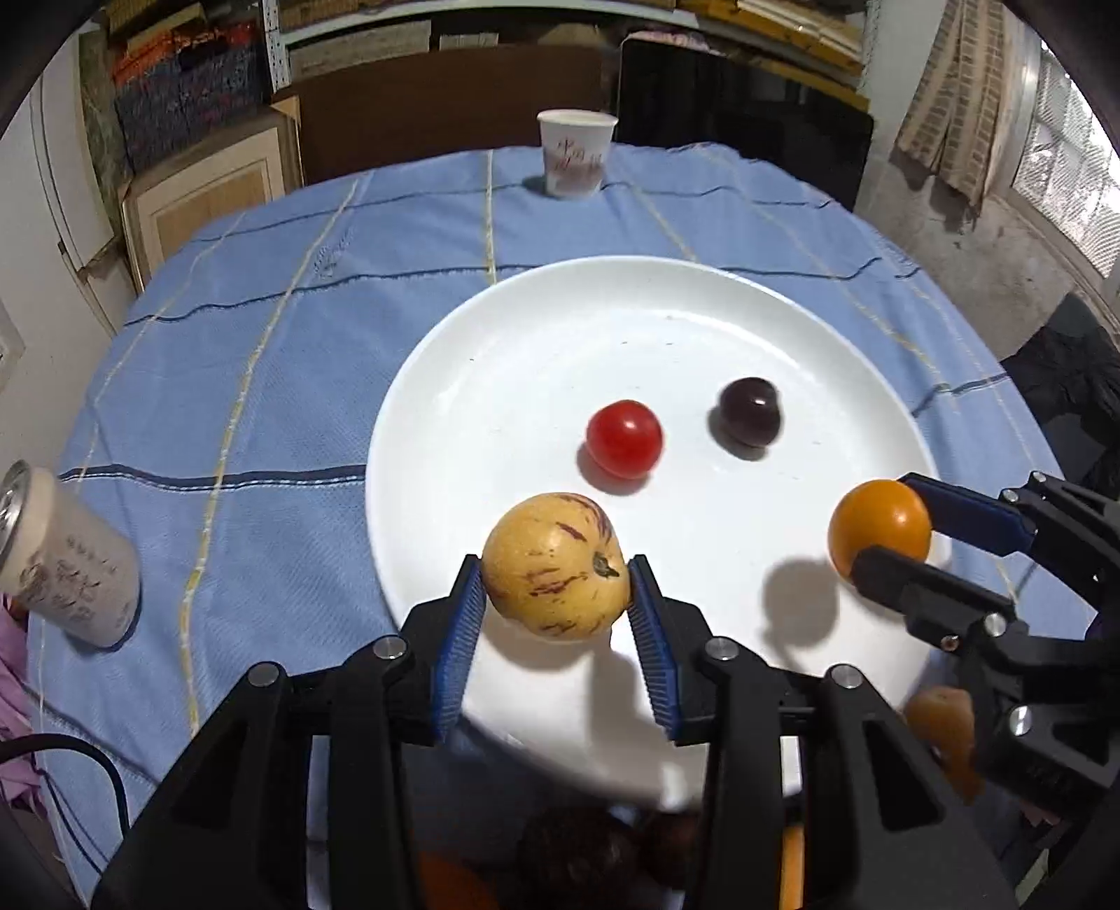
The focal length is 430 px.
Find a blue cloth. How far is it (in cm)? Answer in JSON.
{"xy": [245, 392], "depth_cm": 20.5}
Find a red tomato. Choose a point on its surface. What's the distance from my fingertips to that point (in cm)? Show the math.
Where the fingertips would meet: at (553, 573), depth ≈ 13.1 cm
Red tomato: at (624, 439), depth ≈ 15.8 cm
Ahead = object depth − fingertip depth = 15.8 − 13.1 = 2.7 cm
Right of the fingertips ≈ 2.6 cm
Down from the fingertips ≈ -4.3 cm
Total distance = √(ahead² + right² + down²) = √(2.7² + 2.6² + (-4.3)²) = 5.7 cm
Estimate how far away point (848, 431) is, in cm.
19.3
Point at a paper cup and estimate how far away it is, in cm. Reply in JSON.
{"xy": [575, 153], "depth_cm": 31.1}
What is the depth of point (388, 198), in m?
0.357
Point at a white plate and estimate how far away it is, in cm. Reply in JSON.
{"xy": [490, 365], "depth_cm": 19.5}
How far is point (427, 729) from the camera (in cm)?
6.2
